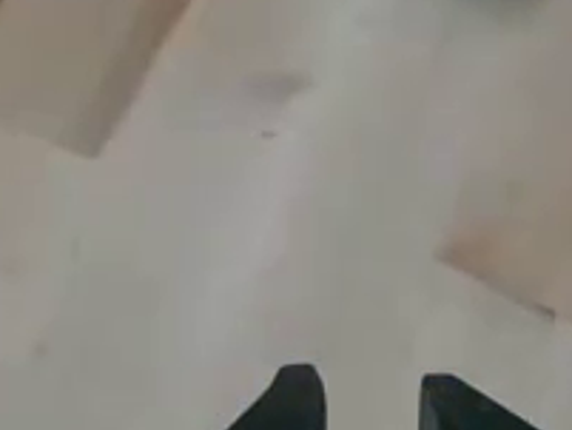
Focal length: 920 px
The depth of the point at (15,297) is 21.7 cm.
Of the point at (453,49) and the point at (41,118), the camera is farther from the point at (453,49).
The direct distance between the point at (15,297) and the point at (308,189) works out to 8.0 cm.
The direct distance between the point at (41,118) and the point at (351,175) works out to 8.3 cm.
